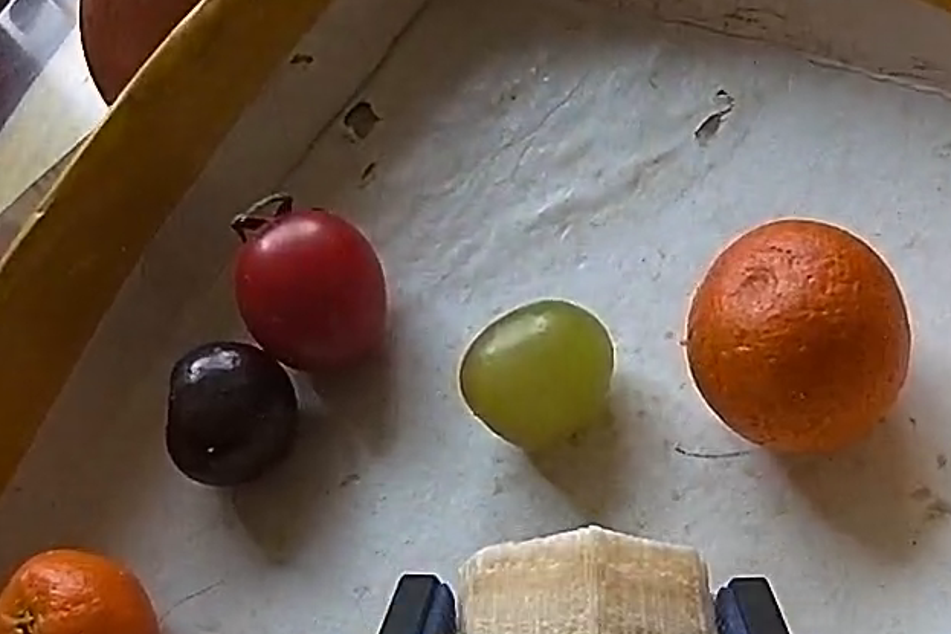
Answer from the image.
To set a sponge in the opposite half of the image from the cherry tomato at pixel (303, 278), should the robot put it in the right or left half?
right
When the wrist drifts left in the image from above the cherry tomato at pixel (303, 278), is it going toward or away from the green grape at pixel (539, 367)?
away from
